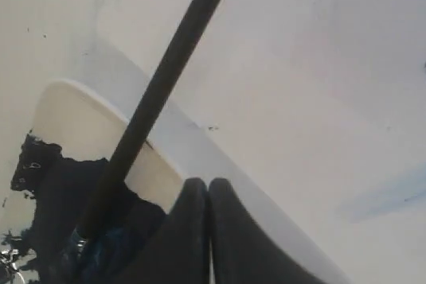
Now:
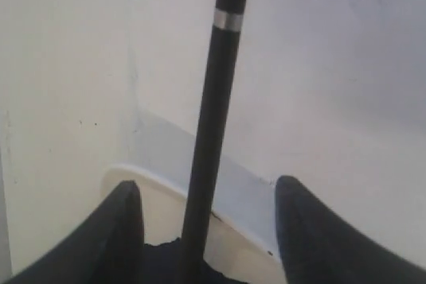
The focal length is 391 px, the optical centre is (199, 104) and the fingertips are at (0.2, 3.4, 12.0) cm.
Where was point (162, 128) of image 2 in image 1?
[116, 58]
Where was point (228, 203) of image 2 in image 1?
[161, 136]
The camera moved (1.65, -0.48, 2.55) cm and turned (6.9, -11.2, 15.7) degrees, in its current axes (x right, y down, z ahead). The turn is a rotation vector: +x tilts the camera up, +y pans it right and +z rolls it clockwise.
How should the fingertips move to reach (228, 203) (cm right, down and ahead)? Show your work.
Match in image 1: (161, 136)
Lens distortion: small
With the camera's turn undone = (161, 136) rotated by (-6.9, 11.2, -15.7) degrees = (254, 183)
Disparity in x = 254 - 228 = 26 px
Pixels from centre = 254 - 199 = 55 px
Depth = (focal length * move right - pixels from centre * move ahead) / disparity = (391 * 1.65 - 55 * 2.55) / 26 = (645.15 - 140.25) / 26 = 504.9 / 26 = 19.4 cm
Right of the camera = (x - centre x) * depth / focal length = (228 - 199) * 19.4 / 391 = 1.4 cm
Down from the camera = (y - centre y) * depth / focal length = (203 - 104) * 19.4 / 391 = 4.9 cm
Offset = (right, down, depth) - fingertips = (1.4, 4.9, 19.4) - (0.2, 3.4, 12.0) = (1.2, 1.5, 7.4) cm
Would the fingertips close on that exact spot? no
